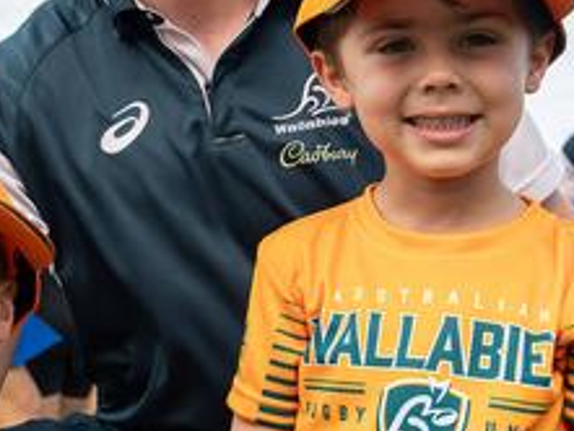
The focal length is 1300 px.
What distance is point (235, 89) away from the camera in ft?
8.21

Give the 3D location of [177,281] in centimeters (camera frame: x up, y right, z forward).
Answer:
(-13, -21, 249)

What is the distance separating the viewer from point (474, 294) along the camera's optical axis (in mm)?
1976

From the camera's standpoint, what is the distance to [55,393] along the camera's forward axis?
432 cm

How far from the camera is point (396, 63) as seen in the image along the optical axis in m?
2.00

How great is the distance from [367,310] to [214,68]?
723mm

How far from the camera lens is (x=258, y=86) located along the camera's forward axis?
2.51 metres

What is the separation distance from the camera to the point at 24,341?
367cm

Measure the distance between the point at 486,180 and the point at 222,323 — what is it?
0.66 meters

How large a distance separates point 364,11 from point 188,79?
0.58 meters

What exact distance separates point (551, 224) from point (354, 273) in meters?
0.32

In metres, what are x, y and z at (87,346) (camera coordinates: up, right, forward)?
(-0.27, -0.42, 2.72)

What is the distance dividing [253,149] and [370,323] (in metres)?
0.57

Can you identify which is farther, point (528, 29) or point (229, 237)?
point (229, 237)

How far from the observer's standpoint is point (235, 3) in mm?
2617

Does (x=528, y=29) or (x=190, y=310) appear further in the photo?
(x=190, y=310)

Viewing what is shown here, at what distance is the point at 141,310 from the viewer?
2542mm

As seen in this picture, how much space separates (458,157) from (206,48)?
771mm

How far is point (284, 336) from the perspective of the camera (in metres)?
2.05

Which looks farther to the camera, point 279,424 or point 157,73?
point 157,73

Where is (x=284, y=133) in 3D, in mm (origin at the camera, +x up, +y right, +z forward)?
(155, -5, 2471)
